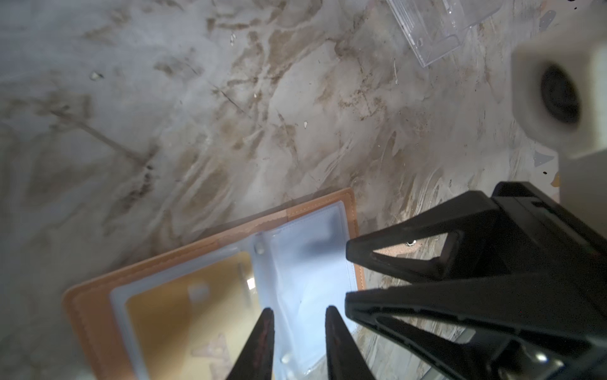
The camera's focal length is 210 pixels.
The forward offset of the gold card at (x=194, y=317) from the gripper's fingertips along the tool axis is 1.0 cm.
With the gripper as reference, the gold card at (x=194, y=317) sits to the left.
